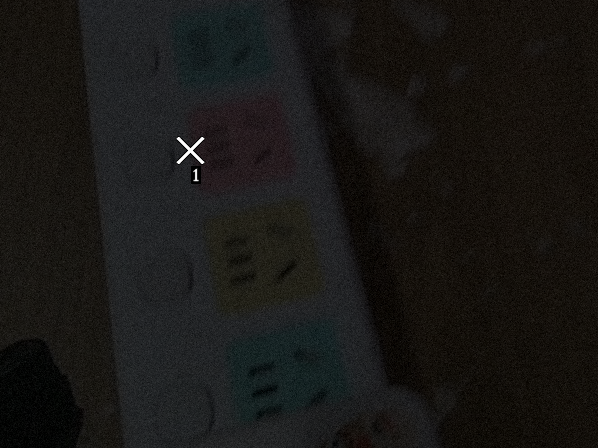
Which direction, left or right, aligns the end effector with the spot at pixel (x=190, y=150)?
Left.
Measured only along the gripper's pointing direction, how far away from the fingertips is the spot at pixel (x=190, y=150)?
~5.7 inches.
